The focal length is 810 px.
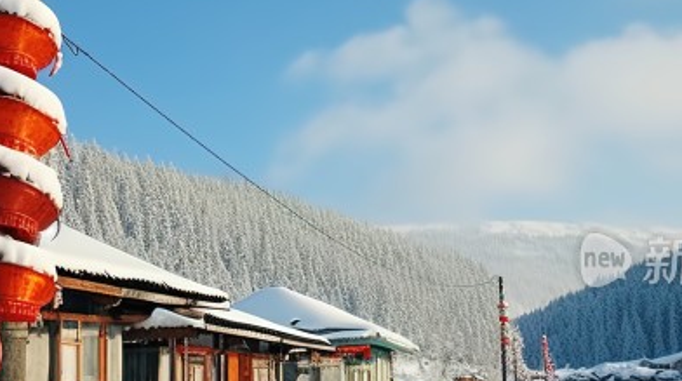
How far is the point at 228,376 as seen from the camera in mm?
27325

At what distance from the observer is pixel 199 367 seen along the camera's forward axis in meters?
25.6

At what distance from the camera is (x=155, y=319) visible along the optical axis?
18.8m

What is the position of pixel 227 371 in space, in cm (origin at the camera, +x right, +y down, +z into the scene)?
(-394, 625, 2721)

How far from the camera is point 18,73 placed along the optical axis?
4.97m

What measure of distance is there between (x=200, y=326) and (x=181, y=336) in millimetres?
901

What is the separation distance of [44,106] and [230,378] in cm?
2354

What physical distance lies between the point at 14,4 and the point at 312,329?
36.6 meters

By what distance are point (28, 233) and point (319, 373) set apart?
33325 mm

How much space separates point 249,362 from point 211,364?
2.75 metres

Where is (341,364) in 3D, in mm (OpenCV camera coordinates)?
(13, 8765, 40152)

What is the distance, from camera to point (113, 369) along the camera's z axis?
1790 centimetres

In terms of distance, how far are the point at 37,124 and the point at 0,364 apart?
5.01 feet

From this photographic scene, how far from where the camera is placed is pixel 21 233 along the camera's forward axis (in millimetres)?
4898

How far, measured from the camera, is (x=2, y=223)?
4.77 m

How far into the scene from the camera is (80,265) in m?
13.7

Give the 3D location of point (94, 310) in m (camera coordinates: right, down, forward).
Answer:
(-5.40, 2.63, 17.14)

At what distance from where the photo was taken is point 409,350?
47036mm
